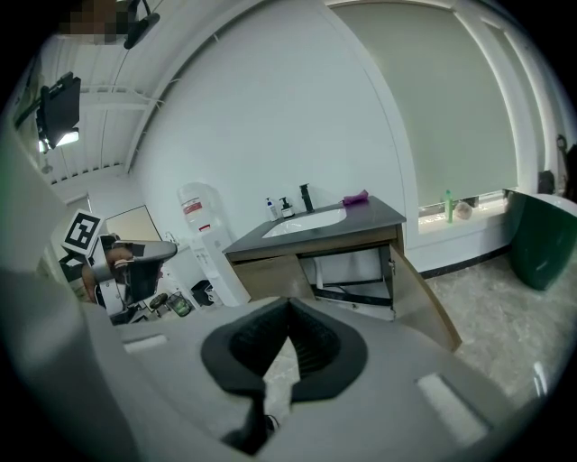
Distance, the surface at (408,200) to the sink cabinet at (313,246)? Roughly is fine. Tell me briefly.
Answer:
Roughly 0.74 metres in a straight line.
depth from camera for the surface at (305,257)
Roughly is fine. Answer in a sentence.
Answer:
The depth is 0.54 metres.
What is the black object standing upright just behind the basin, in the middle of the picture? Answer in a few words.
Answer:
A black faucet
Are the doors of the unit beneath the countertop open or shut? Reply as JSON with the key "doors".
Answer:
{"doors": "open"}
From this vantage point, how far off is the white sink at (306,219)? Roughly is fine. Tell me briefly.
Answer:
Estimated at 0.83 metres.
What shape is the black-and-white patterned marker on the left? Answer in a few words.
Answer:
Square
